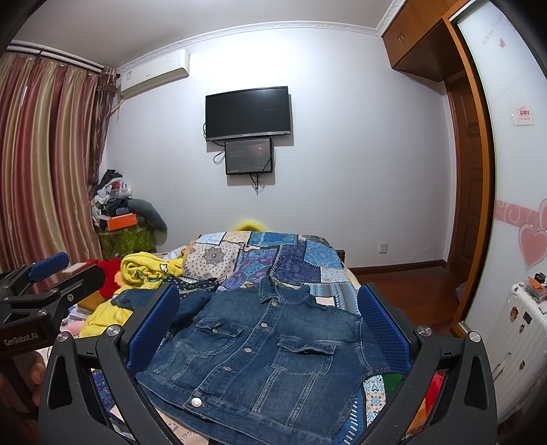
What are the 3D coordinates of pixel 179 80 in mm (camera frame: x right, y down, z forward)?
(-860, -1441, 1592)

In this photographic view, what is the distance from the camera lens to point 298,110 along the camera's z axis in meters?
1.583

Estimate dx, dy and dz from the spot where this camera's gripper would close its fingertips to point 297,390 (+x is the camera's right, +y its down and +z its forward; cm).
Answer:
(5.1, 23.2, 13.8)

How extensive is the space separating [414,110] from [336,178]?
1126mm

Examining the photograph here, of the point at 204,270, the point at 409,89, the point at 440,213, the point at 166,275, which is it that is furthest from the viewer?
the point at 440,213

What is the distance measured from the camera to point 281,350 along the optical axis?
1.376 feet

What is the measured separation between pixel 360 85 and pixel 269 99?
0.852 metres

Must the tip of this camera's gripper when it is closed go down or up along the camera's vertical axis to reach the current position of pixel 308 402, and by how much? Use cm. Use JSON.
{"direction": "down", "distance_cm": 23.9}

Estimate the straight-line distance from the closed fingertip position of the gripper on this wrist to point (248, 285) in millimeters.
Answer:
620

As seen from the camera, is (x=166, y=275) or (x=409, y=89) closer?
(x=166, y=275)

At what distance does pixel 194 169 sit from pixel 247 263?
1.226 m

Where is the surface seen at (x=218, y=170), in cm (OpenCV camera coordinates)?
(-41.8, -49.3, 177.6)

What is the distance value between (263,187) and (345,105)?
1.032m

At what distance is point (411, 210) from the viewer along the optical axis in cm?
167.2

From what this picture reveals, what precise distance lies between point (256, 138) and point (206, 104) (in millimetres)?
568

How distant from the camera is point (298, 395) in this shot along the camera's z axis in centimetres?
25.8

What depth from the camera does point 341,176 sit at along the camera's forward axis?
1.681m

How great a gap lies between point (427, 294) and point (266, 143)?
6.112 ft

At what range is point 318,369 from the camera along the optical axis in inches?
13.38

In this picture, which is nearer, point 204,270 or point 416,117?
point 204,270

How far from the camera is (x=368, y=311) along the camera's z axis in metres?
0.097

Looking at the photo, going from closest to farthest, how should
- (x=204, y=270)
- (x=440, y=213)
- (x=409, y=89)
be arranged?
(x=204, y=270)
(x=409, y=89)
(x=440, y=213)

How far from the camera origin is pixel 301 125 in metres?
1.613

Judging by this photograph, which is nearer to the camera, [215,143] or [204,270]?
[204,270]

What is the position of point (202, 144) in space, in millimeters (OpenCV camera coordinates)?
(-574, -733, 1732)

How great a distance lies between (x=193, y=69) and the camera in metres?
1.554

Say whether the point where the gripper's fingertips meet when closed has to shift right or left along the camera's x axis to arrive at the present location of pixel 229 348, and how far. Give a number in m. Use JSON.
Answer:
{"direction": "left", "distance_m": 0.085}
